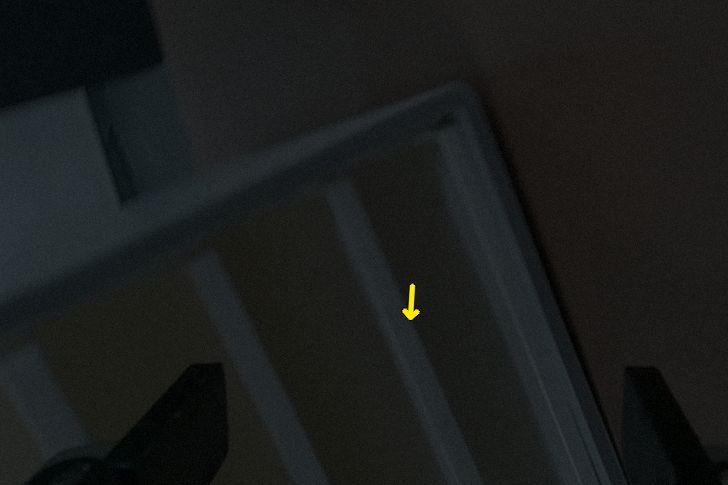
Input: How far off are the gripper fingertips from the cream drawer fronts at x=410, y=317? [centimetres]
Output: approx 15.3 cm
